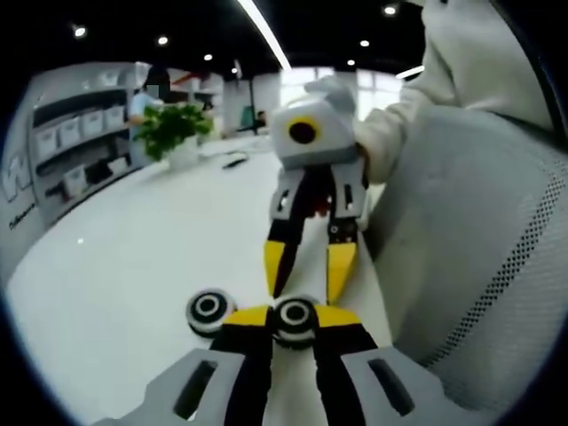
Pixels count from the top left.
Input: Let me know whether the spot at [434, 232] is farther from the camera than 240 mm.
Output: No.
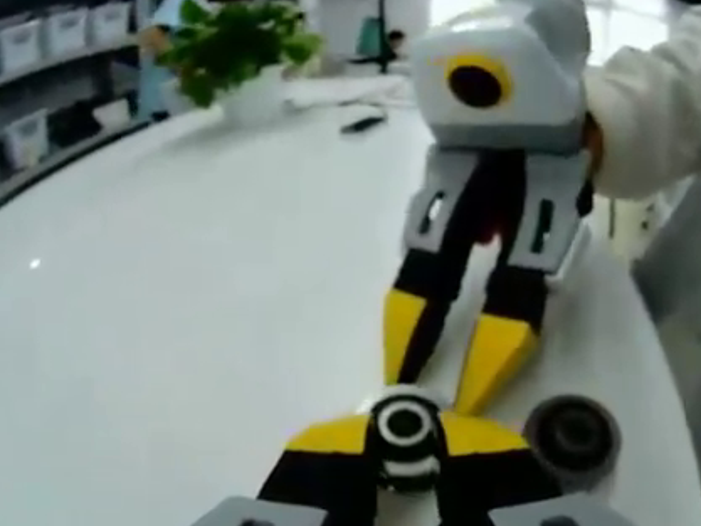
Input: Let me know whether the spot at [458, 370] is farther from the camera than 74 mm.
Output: Yes.
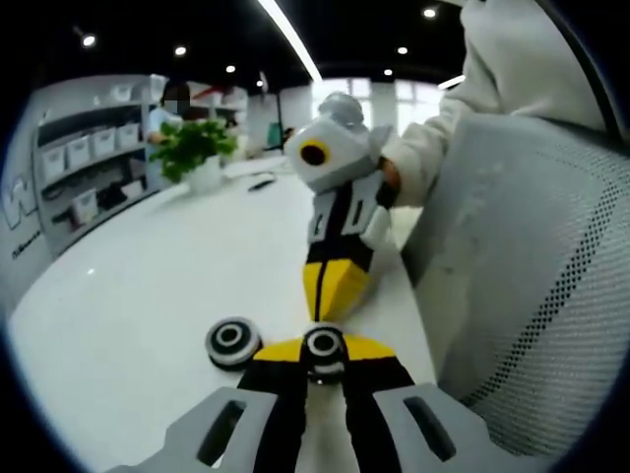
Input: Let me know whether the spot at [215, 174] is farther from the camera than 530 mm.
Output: Yes.
